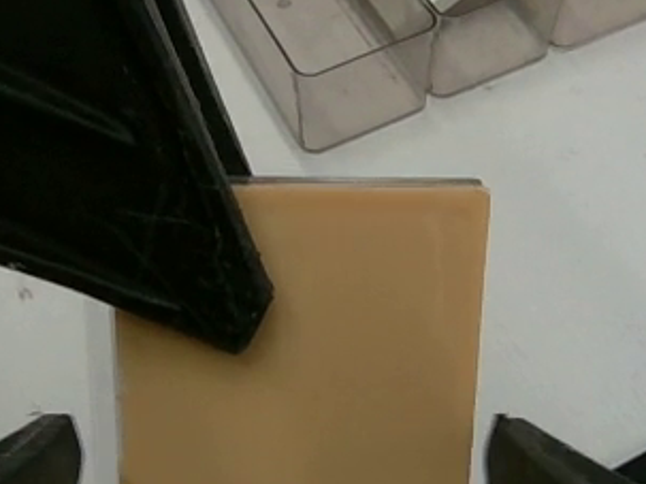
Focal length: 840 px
Operator: Need depth of the point at [574, 280] from the camera. Tell me briefly.
Robot: Roughly 16.2 inches.
Operator: What's the range from the camera to the point at [94, 355]? Answer in a sentence.
Robot: It's 15.5 inches away.
Operator: What's the depth of the point at [412, 305] in this frame? Answer in a sentence.
Robot: That's 5.4 inches.
